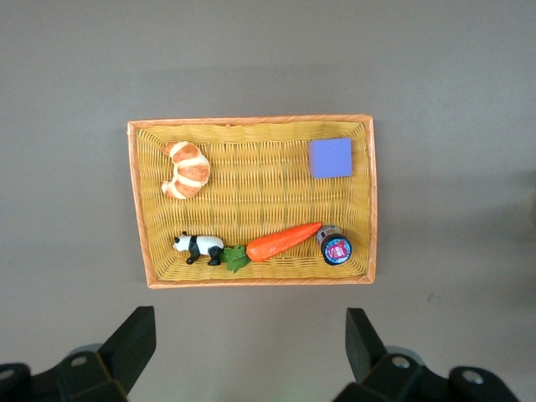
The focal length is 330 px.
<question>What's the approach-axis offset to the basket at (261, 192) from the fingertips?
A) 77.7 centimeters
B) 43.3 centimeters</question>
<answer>B</answer>
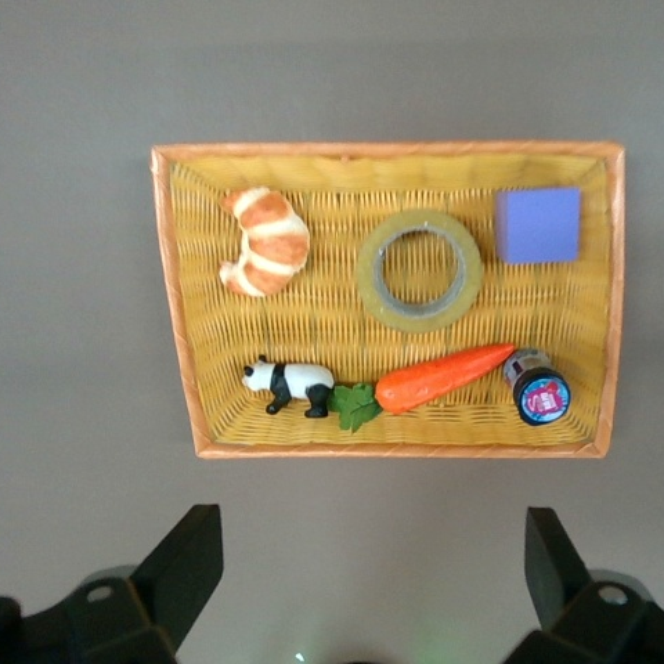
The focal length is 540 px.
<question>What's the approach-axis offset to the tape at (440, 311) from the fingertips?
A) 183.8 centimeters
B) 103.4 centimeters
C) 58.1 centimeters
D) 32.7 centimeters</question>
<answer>D</answer>
